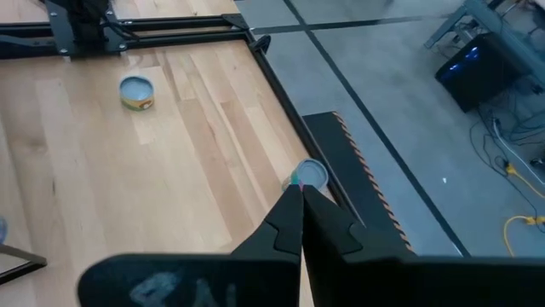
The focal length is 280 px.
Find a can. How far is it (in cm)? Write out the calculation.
Position in the image: (134, 85)
Edge pixels: (136, 76), (136, 110)
Size in the image = 110 − 76 = 34 px
Physical size ≈ 7.1 cm
Distance = focal length × physical size / size in the image = 280 × 7.1 / 34 = 58.5 cm
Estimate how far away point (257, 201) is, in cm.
55.0
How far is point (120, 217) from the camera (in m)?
0.459
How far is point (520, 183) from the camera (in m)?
2.286
